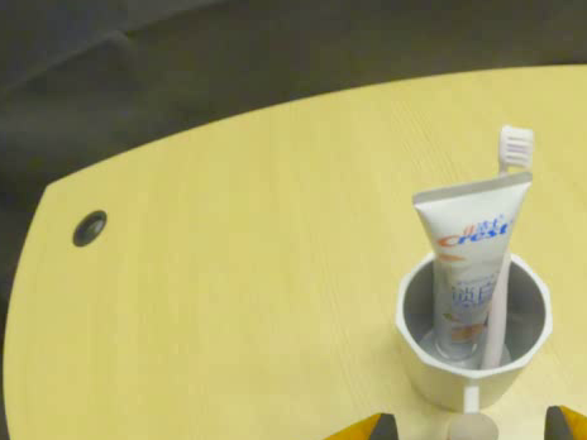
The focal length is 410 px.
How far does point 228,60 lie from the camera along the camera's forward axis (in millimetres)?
612

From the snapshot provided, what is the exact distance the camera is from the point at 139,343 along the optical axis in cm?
38.7

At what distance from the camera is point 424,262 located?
0.23 metres

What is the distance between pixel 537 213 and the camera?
14.29 inches

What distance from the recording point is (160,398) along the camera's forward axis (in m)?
0.34

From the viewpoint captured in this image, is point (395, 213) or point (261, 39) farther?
point (261, 39)

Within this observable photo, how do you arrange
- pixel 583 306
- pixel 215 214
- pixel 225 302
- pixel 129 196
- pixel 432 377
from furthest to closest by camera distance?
pixel 129 196
pixel 215 214
pixel 225 302
pixel 583 306
pixel 432 377

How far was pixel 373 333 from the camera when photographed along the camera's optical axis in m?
0.32

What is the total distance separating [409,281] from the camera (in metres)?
0.23

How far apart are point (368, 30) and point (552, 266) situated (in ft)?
1.60

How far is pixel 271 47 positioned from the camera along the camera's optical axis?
59.7 centimetres

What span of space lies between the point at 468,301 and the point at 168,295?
325 millimetres

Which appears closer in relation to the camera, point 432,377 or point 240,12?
point 432,377

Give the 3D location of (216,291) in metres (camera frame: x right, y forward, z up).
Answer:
(-0.083, 0.405, -0.078)

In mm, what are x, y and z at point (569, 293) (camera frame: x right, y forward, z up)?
(241, 288, -76)

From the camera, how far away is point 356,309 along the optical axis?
345 mm

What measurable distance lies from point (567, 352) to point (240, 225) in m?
0.37

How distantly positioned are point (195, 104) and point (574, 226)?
0.62m

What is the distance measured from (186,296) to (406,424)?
0.26 m

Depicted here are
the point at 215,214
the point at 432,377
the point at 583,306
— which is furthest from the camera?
the point at 215,214

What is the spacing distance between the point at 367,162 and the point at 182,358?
0.33 metres

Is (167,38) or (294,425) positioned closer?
(294,425)

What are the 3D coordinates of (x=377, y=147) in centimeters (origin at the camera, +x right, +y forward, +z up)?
(10.5, 50.7, 10.7)
